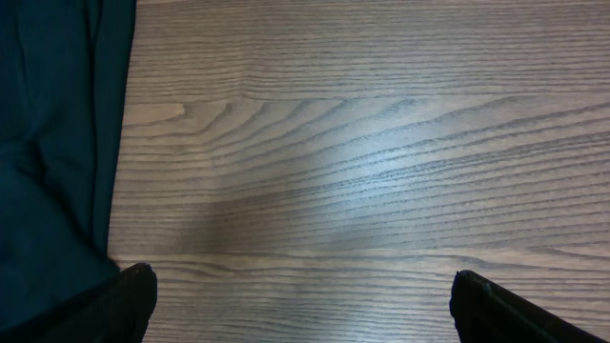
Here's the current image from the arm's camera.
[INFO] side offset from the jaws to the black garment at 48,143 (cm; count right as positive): -20
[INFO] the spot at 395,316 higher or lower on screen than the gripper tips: lower
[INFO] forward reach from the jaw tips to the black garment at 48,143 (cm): 15
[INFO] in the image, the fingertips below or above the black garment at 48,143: below
